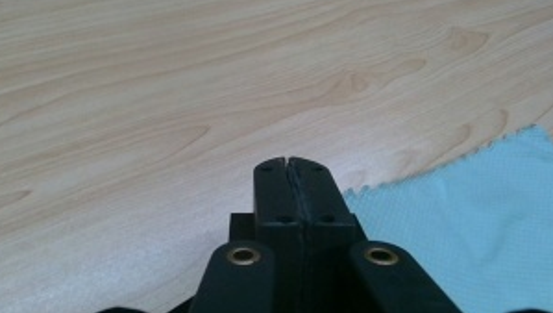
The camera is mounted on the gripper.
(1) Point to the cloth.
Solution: x=503, y=225
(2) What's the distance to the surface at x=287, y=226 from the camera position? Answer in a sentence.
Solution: The scene depth at the surface at x=287, y=226 is 83 millimetres.
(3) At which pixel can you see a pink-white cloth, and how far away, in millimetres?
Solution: This photo doesn't show any pink-white cloth.
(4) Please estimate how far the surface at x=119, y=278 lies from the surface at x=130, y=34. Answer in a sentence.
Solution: The distance of the surface at x=119, y=278 from the surface at x=130, y=34 is about 162 millimetres.
